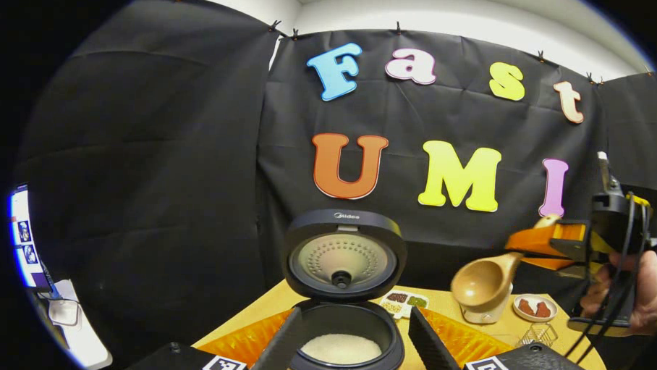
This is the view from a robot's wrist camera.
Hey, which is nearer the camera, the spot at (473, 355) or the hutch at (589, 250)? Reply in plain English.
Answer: No hutch in view, so I can't say.
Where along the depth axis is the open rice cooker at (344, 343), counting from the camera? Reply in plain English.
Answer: About 38.0 cm from the camera.
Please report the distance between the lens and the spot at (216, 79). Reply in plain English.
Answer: It's roughly 77.4 cm from the lens.
